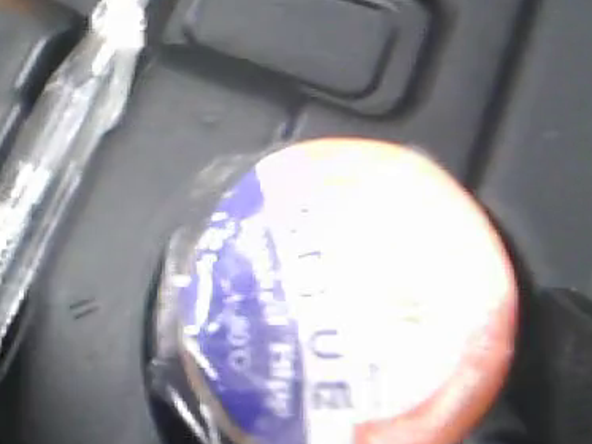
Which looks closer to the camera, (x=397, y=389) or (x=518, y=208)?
(x=397, y=389)

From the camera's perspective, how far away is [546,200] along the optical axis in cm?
13.6

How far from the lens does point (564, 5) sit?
0.145m

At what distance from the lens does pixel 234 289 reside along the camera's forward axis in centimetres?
10.9

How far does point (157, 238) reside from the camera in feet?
0.438

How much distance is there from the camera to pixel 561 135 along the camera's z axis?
0.138 metres

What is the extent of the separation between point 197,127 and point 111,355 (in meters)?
0.042

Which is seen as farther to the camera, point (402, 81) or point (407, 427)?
point (402, 81)

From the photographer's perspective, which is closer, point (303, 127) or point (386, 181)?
point (386, 181)

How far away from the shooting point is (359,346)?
105mm

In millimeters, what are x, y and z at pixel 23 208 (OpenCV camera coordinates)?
(-48, -2, 136)

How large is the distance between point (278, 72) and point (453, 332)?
63 mm

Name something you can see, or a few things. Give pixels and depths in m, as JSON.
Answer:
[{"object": "tape roll", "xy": [338, 300], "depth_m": 0.106}]

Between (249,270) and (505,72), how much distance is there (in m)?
0.066

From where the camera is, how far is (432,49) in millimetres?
149

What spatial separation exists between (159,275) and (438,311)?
47 millimetres

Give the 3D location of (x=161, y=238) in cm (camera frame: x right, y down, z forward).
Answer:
(-2.3, 0.3, 13.4)

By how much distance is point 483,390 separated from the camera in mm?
111
